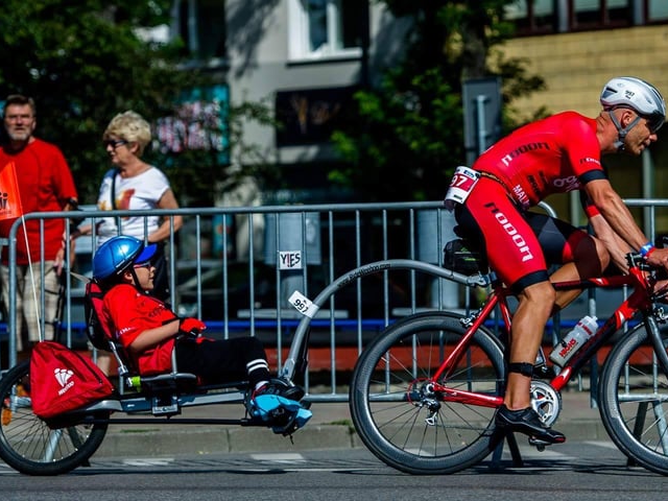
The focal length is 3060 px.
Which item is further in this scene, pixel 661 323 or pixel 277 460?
pixel 277 460

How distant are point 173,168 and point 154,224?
25.8 meters

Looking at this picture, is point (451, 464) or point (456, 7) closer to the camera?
point (451, 464)

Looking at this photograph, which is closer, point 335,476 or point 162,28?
point 335,476

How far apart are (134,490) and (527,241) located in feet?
6.53

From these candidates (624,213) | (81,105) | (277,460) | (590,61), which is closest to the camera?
(624,213)

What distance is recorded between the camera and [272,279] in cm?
1683

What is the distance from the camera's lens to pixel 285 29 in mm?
54825

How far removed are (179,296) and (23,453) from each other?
13.4 feet

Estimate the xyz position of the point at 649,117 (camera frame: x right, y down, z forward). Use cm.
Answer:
(137, -58, 1323)

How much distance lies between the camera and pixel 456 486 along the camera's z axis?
41.1 ft

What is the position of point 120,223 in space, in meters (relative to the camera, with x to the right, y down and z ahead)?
(-1.17, -0.15, 16.73)

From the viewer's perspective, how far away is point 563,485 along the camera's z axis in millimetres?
12780

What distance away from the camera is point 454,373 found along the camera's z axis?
13542mm

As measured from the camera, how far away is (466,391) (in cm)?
1353

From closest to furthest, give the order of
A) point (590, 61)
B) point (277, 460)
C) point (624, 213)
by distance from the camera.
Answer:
point (624, 213) < point (277, 460) < point (590, 61)

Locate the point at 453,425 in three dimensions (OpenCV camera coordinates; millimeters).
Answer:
(525, 768, 13417)

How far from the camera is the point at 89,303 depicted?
14.3 metres

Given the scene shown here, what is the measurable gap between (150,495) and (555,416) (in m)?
1.86

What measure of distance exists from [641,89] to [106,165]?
27.4m

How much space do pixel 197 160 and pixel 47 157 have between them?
24874 millimetres

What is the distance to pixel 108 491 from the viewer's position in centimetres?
1285

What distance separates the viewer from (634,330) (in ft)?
44.1
